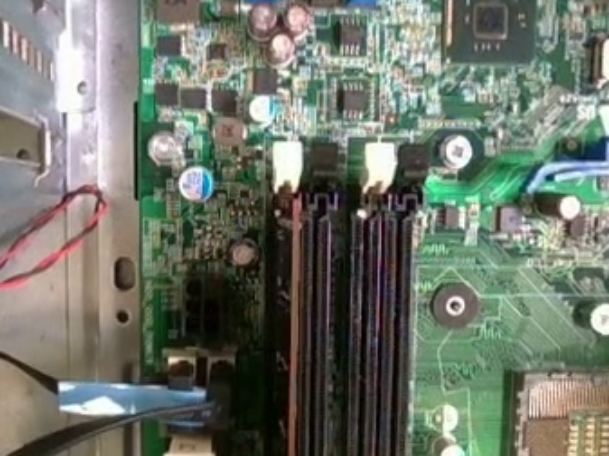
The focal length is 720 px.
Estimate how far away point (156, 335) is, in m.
0.181
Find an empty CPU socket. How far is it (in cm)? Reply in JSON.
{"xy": [588, 449], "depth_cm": 18.7}
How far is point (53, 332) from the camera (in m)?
0.192
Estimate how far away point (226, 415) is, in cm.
17.3
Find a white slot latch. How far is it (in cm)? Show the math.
Position in the image: (286, 163)
Edges: (287, 140), (287, 189)
Apparent span = 189 - 140 = 49 px
True span ~ 1.1 cm
Distance = focal length * true span / apparent span = 720 * 1.1 / 49 = 16.2 cm
